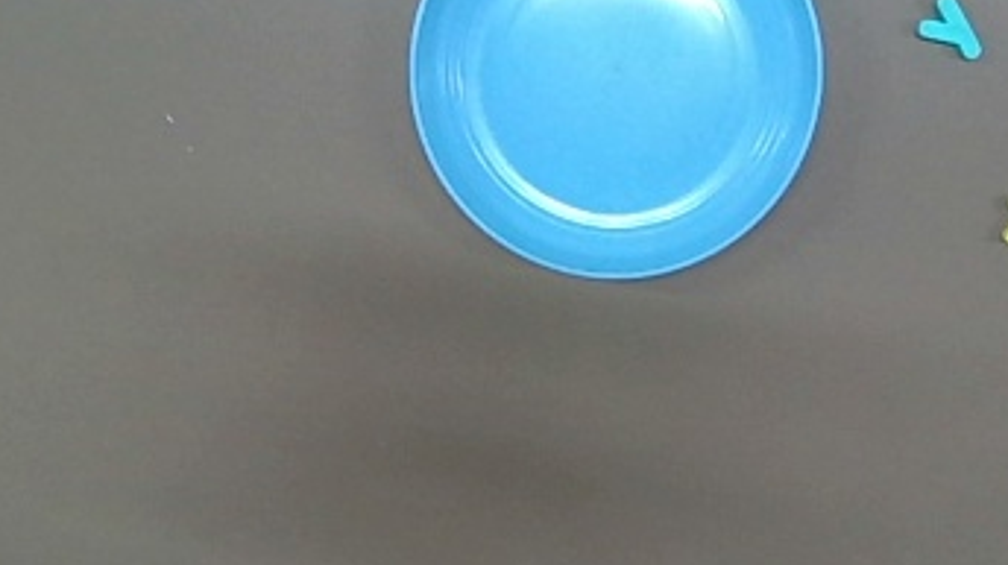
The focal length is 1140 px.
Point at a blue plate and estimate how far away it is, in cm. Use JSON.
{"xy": [619, 57], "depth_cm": 55.8}
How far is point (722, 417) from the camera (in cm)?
60.1
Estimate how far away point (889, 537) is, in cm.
61.1
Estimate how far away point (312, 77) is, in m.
0.575
